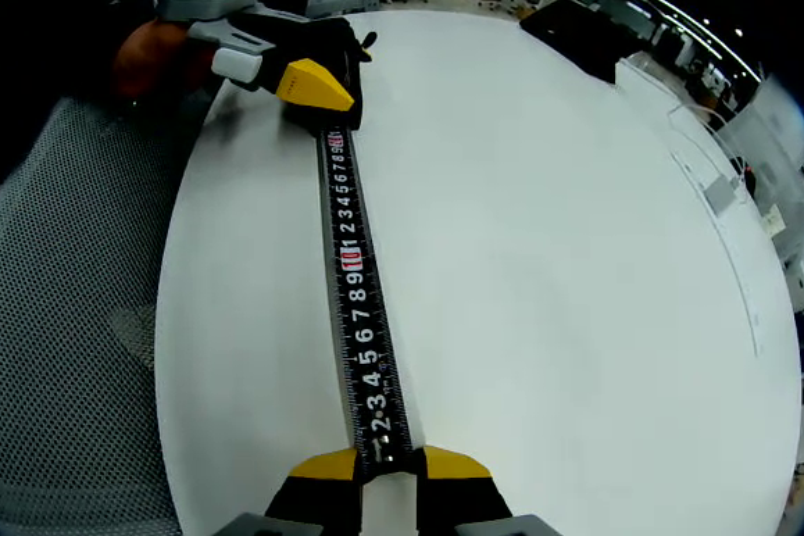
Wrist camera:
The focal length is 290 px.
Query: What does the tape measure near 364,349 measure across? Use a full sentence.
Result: The breadth of the tape measure near 364,349 is about 2.3cm.
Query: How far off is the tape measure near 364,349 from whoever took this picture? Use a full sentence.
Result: The tape measure near 364,349 has a depth from the camera of 11.8cm.
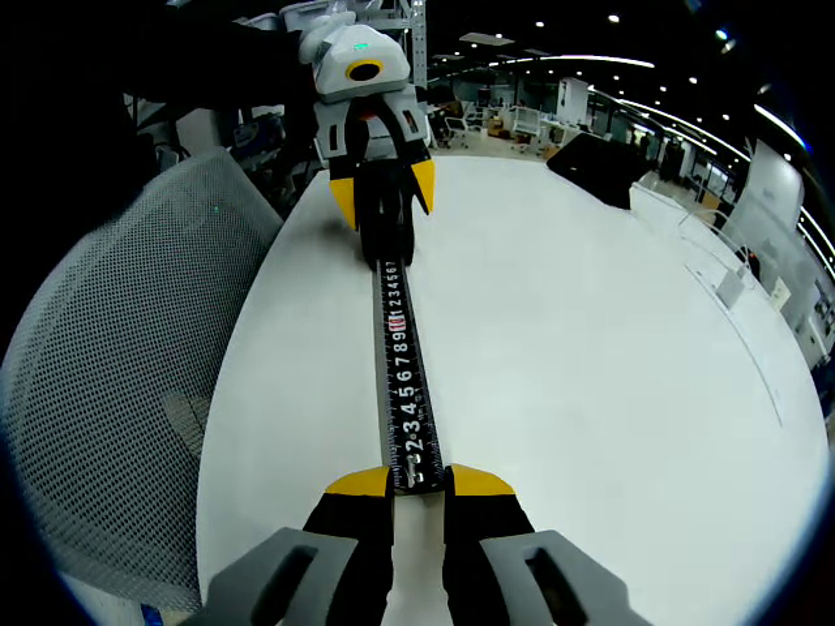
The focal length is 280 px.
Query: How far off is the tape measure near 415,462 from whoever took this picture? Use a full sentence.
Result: The tape measure near 415,462 has a depth from the camera of 11.8cm.
